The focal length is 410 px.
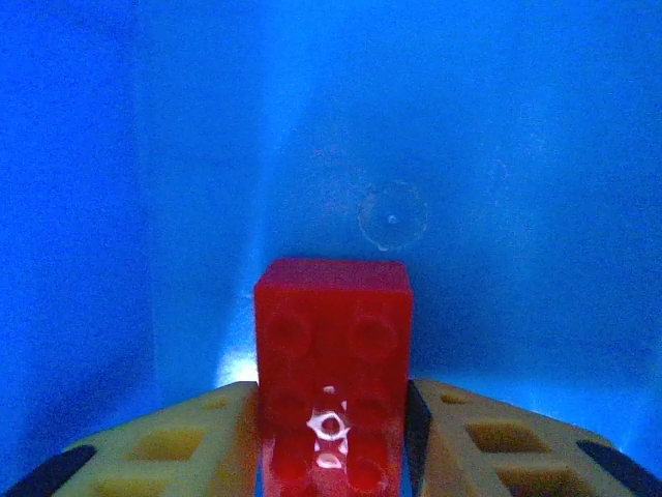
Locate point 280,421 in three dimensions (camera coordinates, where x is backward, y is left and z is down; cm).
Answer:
(-8.4, 0.9, 3.6)

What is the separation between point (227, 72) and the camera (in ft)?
0.295

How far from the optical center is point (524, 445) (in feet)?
0.224

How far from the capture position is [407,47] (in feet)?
0.270

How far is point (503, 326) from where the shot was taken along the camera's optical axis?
3.76 inches

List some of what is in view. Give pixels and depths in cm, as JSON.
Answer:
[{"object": "red brick", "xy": [333, 352], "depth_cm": 8.1}, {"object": "blue tray wall", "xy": [486, 135], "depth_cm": 8.4}]

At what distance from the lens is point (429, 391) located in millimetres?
82

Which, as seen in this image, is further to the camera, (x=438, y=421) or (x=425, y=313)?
(x=425, y=313)

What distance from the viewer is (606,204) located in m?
0.083

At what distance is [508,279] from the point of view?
0.092 meters

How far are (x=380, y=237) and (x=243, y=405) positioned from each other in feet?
0.152

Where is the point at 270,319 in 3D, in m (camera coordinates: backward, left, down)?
(-0.080, 0.011, 0.014)

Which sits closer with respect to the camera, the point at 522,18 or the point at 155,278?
the point at 522,18

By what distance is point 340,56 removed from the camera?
85mm

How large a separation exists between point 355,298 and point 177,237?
0.170 feet

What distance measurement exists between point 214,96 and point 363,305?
58mm

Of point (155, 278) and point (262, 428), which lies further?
point (155, 278)

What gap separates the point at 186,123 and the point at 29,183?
0.036 m
